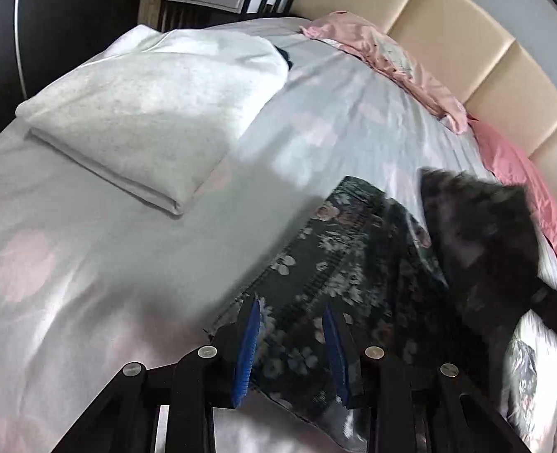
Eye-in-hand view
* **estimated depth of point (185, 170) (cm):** 18.5
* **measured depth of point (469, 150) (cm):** 60.2
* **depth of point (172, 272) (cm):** 17.2
